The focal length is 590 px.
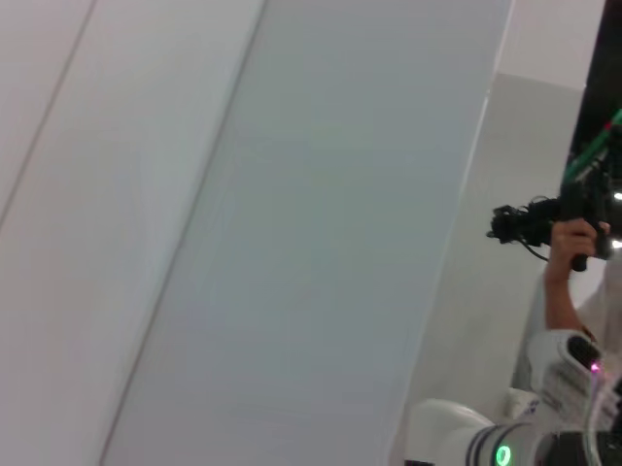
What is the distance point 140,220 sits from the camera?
0.75m

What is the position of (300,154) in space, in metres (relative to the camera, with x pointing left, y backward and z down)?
(0.006, -0.891, -0.122)

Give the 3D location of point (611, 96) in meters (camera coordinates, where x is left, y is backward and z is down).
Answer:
(-2.469, -4.808, -1.122)

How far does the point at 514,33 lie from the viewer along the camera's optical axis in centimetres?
193.0

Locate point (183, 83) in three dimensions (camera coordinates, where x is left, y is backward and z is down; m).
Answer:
(0.154, -0.756, -0.195)

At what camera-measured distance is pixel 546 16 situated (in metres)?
1.93

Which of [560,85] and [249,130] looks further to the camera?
[560,85]

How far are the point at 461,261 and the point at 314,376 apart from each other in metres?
1.15

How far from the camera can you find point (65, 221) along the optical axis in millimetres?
600

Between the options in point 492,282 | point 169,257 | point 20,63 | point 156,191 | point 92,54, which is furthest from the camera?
point 492,282

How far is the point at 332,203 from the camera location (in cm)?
87.5

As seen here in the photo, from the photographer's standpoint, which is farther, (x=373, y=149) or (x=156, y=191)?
(x=373, y=149)

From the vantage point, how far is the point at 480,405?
181.2cm

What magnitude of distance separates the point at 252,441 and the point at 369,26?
0.64m

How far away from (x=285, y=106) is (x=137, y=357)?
0.43 m

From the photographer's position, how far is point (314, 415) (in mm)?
829

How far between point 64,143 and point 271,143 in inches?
15.07

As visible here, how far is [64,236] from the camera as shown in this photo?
1.985 feet

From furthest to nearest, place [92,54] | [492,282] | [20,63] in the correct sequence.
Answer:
1. [492,282]
2. [92,54]
3. [20,63]

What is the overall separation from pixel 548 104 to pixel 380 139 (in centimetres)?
125.3

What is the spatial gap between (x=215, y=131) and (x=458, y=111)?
365 millimetres

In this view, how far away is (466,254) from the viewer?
1877mm
